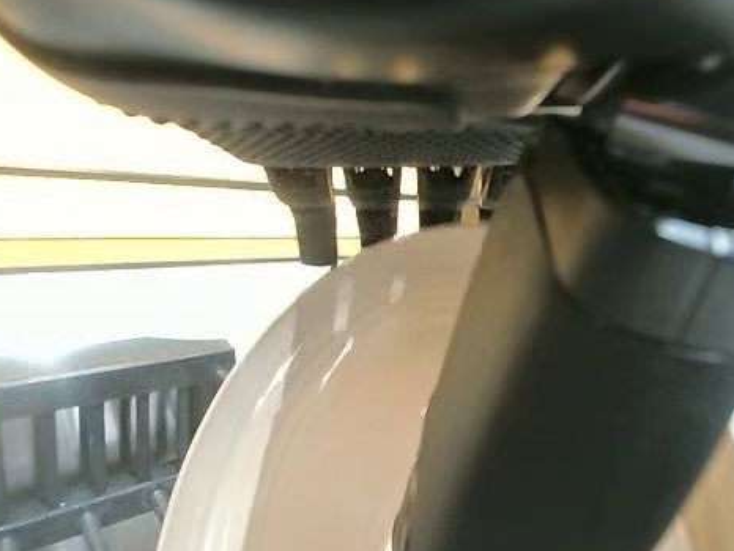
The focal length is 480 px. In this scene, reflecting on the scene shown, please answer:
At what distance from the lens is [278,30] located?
47mm

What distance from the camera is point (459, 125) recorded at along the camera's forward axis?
0.203 ft

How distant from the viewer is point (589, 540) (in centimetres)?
5.9

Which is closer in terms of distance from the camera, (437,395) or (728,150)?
(728,150)

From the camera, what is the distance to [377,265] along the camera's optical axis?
0.512 feet

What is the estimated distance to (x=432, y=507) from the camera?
6.9cm

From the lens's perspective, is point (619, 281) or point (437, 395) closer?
point (619, 281)

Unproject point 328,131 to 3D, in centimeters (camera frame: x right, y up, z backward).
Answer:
(-0.5, 2.1, -7.2)

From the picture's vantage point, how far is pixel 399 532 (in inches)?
3.41

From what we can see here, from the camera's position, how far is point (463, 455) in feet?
0.203

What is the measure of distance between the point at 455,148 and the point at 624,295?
0.137 feet

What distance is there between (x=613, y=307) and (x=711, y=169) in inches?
0.77

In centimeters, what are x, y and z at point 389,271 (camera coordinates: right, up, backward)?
(0.7, 0.1, -15.5)

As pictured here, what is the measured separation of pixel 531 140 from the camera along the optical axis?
2.45 inches

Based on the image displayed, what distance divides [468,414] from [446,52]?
1.70 inches

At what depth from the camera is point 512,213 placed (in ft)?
0.194

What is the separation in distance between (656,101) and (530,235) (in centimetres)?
2.0

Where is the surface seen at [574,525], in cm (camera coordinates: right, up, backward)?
(2.7, -3.3, -5.9)

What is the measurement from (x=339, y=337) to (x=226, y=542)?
0.084 metres

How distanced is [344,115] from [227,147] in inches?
0.97
